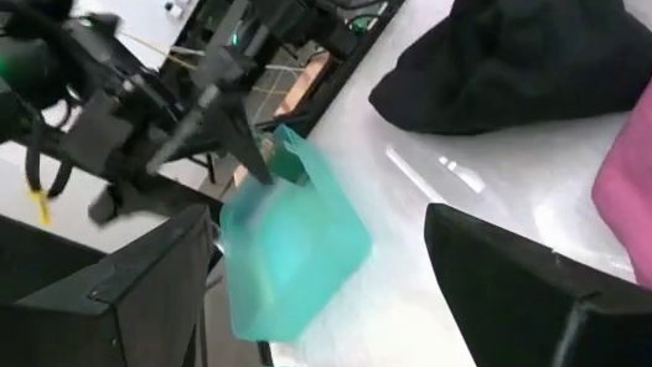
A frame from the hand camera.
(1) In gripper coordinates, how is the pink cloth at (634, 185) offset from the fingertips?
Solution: 193mm to the right / 44mm down / 117mm forward
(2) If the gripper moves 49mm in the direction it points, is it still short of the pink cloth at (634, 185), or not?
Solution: Yes
